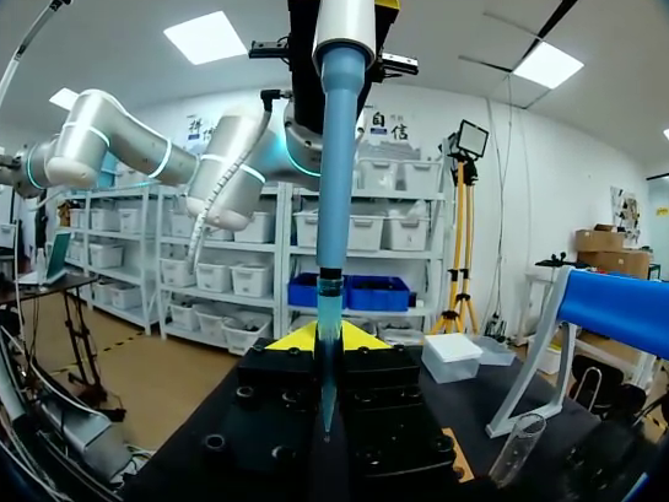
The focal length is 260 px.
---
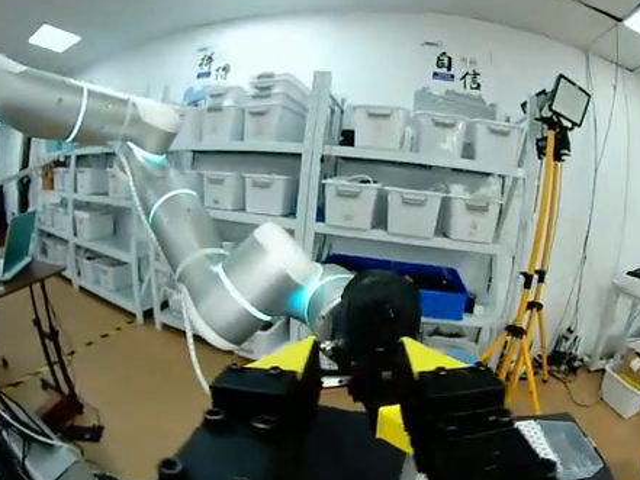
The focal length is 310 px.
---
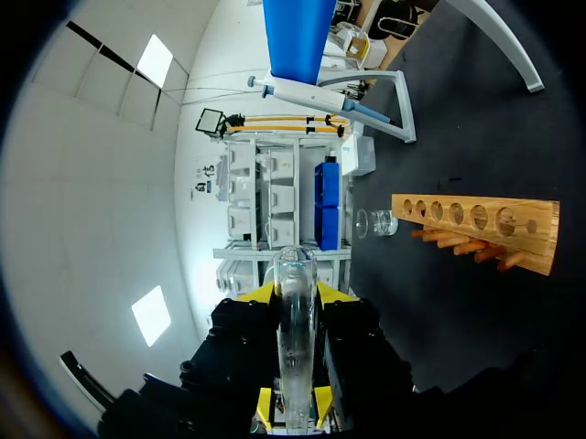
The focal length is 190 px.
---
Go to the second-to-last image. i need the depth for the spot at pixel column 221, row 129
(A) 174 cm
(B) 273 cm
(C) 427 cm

(A)

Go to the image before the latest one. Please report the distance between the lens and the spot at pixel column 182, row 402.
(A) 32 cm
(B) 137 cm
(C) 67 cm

(B)

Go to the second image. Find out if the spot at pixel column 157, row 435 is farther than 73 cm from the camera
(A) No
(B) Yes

(B)

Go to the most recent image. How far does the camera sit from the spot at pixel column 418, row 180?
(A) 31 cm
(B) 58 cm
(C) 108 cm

(A)

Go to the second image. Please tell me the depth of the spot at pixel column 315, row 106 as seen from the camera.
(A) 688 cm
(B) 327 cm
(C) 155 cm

(C)

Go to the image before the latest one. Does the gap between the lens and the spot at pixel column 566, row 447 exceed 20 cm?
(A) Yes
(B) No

(A)

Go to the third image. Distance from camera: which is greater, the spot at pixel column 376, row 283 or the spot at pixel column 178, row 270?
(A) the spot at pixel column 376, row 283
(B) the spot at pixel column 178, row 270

(B)

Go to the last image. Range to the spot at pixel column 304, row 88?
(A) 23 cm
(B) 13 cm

(A)

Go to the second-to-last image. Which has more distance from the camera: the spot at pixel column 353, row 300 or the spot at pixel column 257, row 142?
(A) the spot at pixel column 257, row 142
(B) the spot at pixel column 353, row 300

(A)

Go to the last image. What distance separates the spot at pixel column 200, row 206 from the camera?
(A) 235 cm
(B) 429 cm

(A)

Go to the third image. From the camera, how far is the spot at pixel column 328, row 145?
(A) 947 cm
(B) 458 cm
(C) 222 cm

(C)

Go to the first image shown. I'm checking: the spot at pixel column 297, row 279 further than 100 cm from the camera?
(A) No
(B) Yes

(B)

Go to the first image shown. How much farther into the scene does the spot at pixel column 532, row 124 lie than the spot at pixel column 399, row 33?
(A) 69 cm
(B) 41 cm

(A)

